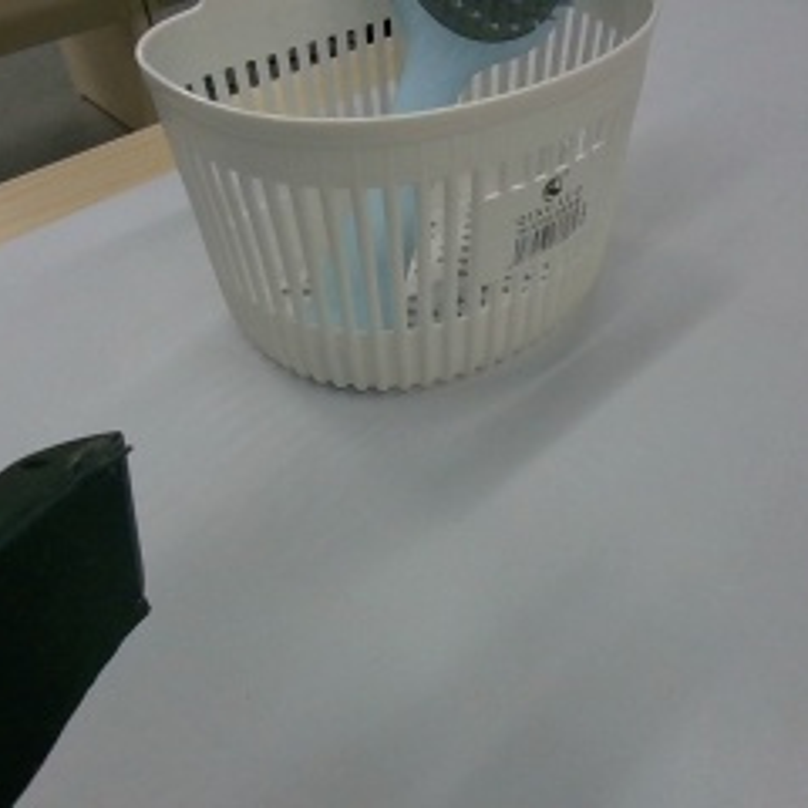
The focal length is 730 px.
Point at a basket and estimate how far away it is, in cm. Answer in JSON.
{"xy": [395, 217], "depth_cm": 19.3}
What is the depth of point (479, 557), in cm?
21.1
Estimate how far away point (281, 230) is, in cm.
20.3
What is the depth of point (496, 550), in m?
0.212
